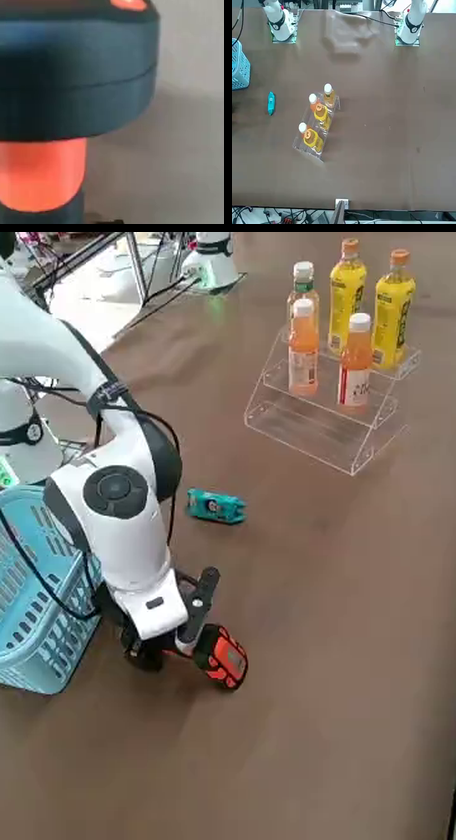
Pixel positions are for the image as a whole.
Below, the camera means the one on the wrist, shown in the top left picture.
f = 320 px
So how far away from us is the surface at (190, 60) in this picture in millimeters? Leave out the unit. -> 161
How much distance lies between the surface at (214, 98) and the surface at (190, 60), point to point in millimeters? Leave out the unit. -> 23
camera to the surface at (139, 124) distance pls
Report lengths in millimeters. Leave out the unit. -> 163
